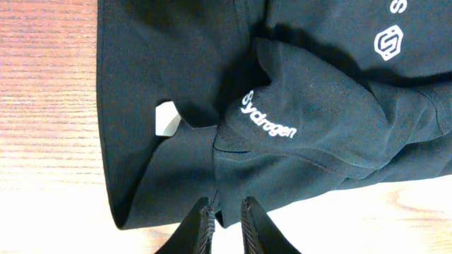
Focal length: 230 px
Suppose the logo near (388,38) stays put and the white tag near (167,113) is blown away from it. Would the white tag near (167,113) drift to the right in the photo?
No.

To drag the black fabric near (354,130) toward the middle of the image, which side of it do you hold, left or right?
Left.

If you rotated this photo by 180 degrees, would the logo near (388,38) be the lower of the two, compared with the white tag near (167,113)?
Yes.

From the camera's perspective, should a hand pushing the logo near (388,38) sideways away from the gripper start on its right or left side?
Left.

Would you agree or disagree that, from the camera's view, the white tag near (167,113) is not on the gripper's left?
Disagree.

